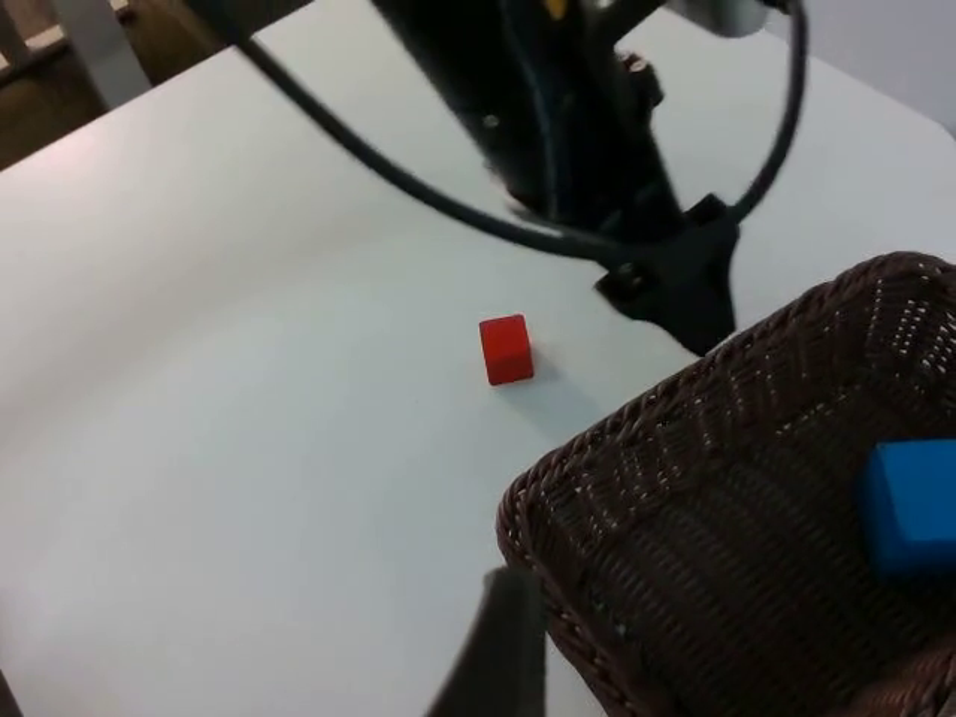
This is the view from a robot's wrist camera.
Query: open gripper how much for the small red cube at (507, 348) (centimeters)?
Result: 3 centimeters
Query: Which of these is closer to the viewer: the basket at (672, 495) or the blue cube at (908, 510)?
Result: the blue cube
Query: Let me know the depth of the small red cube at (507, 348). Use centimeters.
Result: 54 centimeters
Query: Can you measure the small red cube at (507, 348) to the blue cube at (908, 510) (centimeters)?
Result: 23 centimeters
